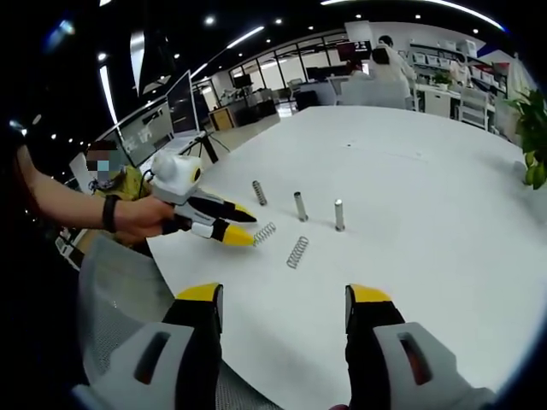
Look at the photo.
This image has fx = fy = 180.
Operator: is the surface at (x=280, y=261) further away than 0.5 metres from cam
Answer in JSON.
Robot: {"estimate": false}
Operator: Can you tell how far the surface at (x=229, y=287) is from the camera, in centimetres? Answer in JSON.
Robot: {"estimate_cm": 25.8}
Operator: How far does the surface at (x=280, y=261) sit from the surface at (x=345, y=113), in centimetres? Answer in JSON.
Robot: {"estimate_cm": 86.0}
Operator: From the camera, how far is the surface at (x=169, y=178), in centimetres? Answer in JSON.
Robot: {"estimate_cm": 21.8}
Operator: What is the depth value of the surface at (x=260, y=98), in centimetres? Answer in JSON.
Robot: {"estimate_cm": 464.6}
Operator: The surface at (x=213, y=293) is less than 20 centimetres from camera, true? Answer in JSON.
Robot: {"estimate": true}
